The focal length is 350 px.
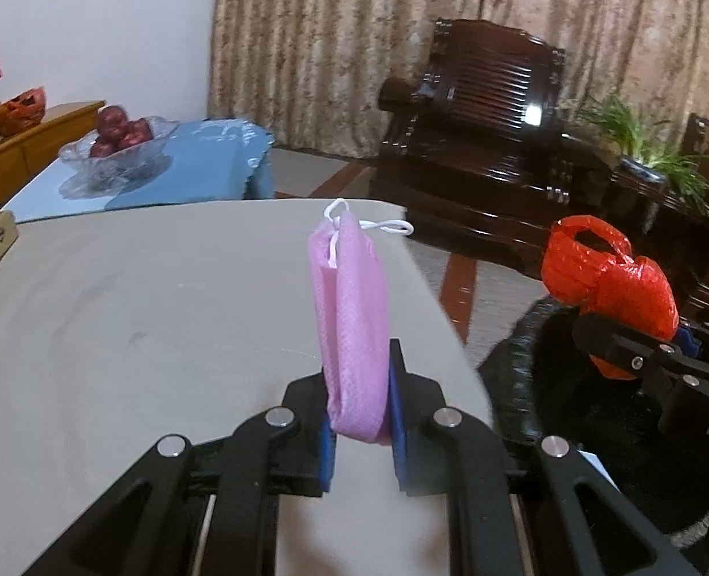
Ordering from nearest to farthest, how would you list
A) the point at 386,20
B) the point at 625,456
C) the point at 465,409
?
the point at 465,409
the point at 625,456
the point at 386,20

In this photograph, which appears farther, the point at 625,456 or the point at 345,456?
the point at 625,456

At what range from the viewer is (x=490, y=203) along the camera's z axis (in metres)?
1.229

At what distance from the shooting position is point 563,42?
1299 millimetres

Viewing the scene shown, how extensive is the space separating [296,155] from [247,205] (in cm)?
177.3

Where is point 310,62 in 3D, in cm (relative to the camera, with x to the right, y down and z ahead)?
(-28.1, -139.1, 185.9)

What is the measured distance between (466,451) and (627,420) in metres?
0.501

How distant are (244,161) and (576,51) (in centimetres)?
181.2

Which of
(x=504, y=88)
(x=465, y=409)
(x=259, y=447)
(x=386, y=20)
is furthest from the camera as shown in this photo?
(x=386, y=20)

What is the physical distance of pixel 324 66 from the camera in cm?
185.8

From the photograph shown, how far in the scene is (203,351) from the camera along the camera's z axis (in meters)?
0.301

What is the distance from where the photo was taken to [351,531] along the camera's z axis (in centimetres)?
19.5

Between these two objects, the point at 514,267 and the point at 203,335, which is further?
the point at 514,267

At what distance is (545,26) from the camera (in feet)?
4.230

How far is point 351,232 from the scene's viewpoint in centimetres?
11.3

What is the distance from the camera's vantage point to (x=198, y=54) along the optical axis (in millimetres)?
1844

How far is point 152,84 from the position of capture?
1.595 m

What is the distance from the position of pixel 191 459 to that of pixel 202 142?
865 millimetres

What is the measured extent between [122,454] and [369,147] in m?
2.175

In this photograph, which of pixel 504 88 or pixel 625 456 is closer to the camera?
pixel 625 456

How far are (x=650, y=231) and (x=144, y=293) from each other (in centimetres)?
240.2

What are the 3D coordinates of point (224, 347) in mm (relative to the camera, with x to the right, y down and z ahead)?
(-119, 56, 308)

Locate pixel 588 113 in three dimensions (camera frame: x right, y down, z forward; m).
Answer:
(1.193, -0.870, 1.341)
